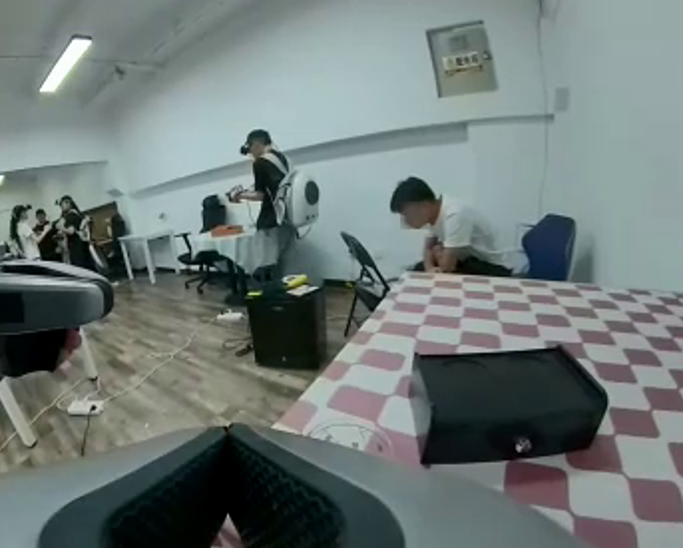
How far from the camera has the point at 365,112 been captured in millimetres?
2587

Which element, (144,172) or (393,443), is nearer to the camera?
(393,443)

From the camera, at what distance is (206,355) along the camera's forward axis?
1.98m

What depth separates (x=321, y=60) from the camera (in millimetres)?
2528

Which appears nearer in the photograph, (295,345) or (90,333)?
(295,345)

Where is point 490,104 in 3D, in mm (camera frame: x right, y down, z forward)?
(1217, -1260, 2228)

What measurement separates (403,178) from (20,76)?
5.06 metres

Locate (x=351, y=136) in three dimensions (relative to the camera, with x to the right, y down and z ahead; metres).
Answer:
(0.139, -1.238, 2.704)

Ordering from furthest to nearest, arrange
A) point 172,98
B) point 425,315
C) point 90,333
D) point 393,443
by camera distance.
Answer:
point 172,98
point 90,333
point 425,315
point 393,443

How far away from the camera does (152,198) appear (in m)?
4.06

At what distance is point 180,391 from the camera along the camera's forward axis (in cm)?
156.7

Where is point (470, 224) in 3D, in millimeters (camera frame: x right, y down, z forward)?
(721, -268, 1723)

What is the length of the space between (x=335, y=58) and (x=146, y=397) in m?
3.12

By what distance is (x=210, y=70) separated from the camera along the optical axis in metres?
2.91

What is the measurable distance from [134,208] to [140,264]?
1.02 m

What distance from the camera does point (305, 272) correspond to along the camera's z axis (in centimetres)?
342.7

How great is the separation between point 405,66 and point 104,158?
4.64m

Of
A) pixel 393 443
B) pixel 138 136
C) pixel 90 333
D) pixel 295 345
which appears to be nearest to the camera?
pixel 393 443

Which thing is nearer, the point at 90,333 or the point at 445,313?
the point at 445,313

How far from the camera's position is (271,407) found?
1508mm

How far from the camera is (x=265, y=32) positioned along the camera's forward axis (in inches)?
101.25

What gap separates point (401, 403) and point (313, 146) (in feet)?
9.33

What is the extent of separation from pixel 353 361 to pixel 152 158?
4.53 meters
